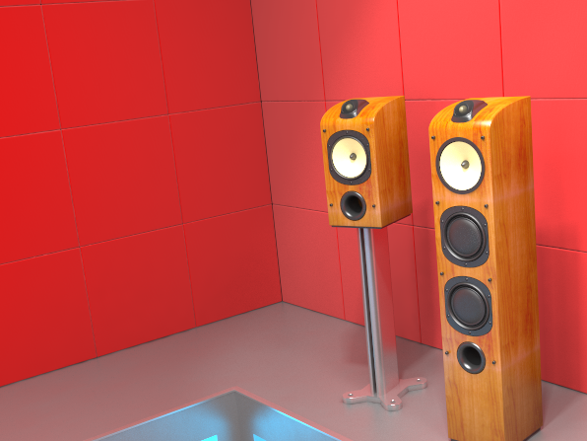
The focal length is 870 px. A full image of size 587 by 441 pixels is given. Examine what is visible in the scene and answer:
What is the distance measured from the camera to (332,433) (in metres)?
2.84

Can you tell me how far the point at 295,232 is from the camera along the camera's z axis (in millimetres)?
4180

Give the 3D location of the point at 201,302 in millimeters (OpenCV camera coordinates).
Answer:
(-434, 386, 4119)

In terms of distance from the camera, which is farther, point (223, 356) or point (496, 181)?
point (223, 356)

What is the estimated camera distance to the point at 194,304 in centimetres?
410

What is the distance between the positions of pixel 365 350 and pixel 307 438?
706mm

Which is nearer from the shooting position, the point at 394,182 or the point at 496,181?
the point at 496,181

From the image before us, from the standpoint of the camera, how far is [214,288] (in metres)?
4.15

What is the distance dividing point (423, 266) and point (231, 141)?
46.2 inches

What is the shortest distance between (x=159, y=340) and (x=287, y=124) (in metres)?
1.15

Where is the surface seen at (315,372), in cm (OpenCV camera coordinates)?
(9, 59, 340)

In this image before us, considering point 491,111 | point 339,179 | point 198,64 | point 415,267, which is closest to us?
point 491,111

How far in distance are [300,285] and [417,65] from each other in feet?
4.47

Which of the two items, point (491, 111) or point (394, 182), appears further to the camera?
point (394, 182)

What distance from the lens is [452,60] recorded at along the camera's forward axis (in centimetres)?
316

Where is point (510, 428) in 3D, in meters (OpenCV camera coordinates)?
(0.65, 0.62, 2.58)

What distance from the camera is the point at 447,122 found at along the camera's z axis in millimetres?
2479

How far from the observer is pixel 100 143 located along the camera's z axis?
3.75 meters

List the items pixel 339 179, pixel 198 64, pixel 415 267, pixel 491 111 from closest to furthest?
pixel 491 111, pixel 339 179, pixel 415 267, pixel 198 64

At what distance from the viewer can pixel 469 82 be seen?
3.11 metres

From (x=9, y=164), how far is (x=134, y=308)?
84 cm

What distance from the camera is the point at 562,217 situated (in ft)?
9.47

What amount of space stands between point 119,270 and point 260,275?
0.75 meters
